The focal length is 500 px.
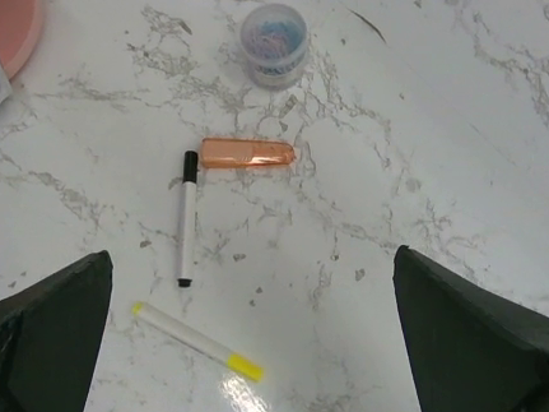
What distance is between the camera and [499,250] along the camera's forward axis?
0.428 meters

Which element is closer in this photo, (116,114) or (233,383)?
(233,383)

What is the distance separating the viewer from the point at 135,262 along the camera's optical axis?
439 millimetres

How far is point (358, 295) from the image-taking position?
16.69 inches

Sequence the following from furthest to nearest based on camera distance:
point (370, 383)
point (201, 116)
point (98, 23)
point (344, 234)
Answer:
point (98, 23), point (201, 116), point (344, 234), point (370, 383)

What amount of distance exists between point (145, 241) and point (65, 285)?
1.109ft

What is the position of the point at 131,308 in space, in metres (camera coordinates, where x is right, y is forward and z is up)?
(-0.124, 0.428, -0.088)

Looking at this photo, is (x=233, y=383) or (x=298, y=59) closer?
(x=233, y=383)

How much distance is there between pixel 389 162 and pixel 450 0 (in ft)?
0.590

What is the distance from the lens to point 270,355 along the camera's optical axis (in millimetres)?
415

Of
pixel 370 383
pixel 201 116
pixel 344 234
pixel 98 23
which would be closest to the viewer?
pixel 370 383

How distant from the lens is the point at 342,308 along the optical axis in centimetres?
42.2

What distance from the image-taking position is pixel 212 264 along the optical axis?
1.430 ft

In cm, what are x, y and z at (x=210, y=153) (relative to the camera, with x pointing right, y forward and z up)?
(-5.7, 44.6, 4.7)

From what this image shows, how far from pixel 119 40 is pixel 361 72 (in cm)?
24.4

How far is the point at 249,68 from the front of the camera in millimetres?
479

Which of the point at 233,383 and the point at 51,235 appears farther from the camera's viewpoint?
the point at 51,235

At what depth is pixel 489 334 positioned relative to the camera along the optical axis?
8.9 cm

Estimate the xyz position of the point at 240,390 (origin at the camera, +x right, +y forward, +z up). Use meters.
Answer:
(-0.029, 0.409, -0.151)

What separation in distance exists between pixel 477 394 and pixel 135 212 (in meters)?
0.393

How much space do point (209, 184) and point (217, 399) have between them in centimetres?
18.4

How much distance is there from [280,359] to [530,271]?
22.0 centimetres

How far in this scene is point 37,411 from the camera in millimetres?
99
